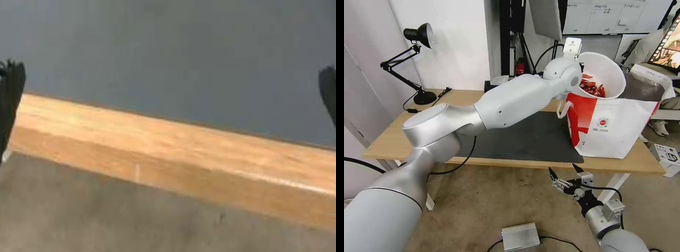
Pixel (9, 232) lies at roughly 115.8 cm from the camera.
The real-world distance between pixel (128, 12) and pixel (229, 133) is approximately 16.5 cm.
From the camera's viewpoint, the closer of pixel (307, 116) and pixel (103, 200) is pixel (307, 116).
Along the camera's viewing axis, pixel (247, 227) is 115.7 cm out.
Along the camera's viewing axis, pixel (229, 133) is 26.0 cm out.
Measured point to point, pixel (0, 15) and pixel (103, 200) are 89.6 cm apart.
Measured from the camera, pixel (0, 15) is 37.8 cm away.
